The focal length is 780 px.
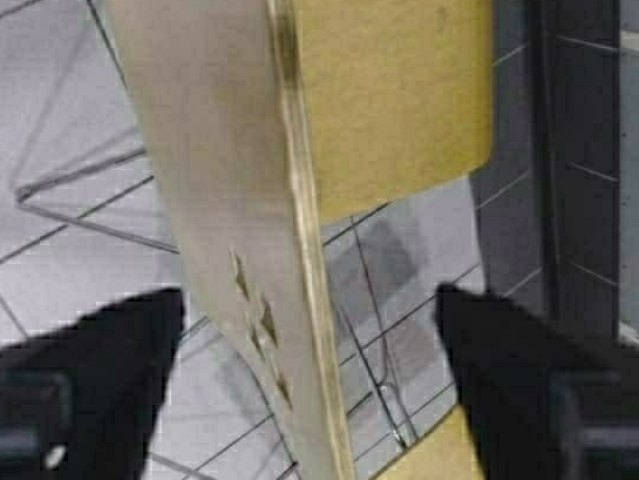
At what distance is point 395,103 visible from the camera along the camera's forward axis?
81.7 centimetres

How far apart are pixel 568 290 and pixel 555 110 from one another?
42.6 cm

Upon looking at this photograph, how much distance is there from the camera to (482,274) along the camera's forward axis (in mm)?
1516

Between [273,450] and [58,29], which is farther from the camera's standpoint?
[273,450]

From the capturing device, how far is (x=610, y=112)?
131.7 cm

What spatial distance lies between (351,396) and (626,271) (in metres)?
0.583

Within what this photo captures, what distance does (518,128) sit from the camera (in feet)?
4.640

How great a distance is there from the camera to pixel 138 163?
103.7cm

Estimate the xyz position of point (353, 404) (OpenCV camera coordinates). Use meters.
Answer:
(0.064, 0.312, 1.461)

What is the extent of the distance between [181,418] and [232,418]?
0.318 ft

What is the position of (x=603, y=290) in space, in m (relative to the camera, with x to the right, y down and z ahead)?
(0.578, 0.103, 1.578)

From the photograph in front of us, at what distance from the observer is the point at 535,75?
138.3 cm

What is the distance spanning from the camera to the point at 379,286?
1371 mm

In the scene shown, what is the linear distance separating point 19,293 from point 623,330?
1180 mm

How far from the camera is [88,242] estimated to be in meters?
1.041

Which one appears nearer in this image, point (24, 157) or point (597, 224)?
point (24, 157)

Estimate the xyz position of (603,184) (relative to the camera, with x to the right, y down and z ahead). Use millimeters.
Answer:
(517, -101, 1420)

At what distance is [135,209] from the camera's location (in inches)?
41.75

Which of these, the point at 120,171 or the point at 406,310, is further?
the point at 406,310

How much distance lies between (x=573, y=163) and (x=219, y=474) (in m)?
0.853

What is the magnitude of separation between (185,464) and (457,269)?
611mm
